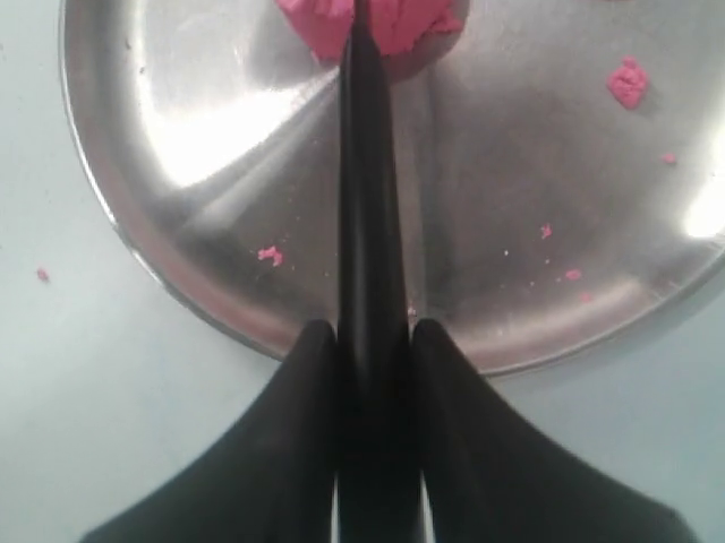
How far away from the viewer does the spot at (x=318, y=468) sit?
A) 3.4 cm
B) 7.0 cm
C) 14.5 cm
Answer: B) 7.0 cm
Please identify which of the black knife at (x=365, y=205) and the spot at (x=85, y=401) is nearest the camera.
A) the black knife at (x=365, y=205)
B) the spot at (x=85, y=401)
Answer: A) the black knife at (x=365, y=205)
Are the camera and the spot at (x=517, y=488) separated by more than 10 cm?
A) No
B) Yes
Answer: A) No
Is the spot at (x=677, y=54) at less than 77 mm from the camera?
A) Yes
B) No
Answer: B) No
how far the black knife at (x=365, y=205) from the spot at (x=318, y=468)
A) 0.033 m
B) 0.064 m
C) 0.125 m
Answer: B) 0.064 m
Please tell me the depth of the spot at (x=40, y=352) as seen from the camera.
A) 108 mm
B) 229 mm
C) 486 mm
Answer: B) 229 mm
